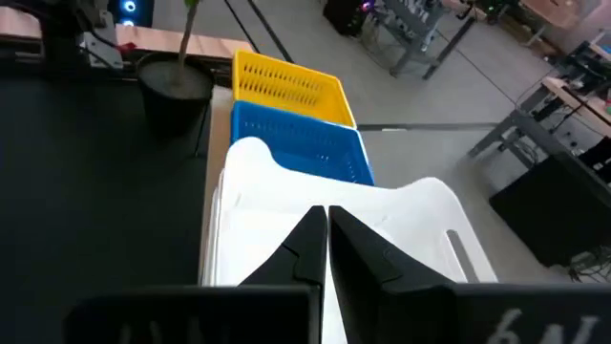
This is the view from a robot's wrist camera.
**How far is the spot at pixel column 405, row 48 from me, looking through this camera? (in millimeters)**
3376 mm

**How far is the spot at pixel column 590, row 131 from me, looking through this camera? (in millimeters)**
2964 mm

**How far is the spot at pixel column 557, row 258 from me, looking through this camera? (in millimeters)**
2122 mm

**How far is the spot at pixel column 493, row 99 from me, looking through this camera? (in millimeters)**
3750 mm

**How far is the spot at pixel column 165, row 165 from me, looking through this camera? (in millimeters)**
506 mm

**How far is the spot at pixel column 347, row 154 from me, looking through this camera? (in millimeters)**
421 mm

